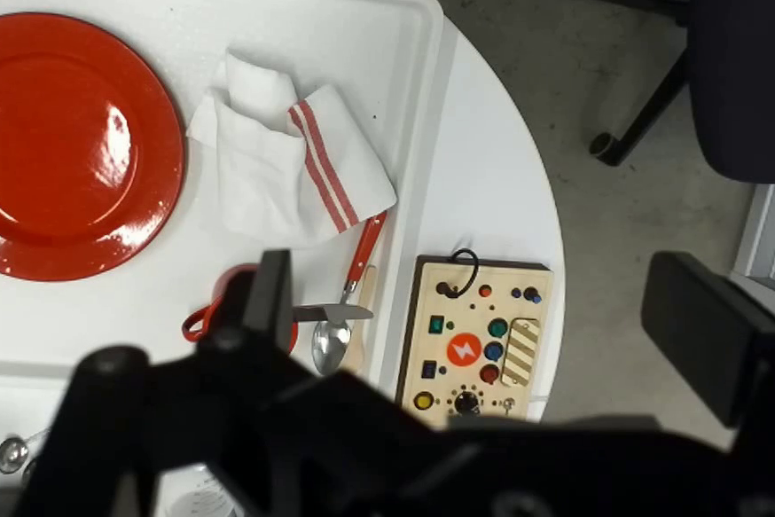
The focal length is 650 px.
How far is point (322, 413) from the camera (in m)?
0.090
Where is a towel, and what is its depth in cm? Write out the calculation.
Location: (301, 174)
Edges: (234, 56), (325, 239)
Apparent size = √((325 - 234)² + (239 - 56)²) = 204 px
Actual size ≈ 19.3 cm
Distance from the camera = focal length × actual size / apparent size = 650 × 19.3 / 204 = 61.5 cm
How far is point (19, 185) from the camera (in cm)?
63.3
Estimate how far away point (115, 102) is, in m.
0.626
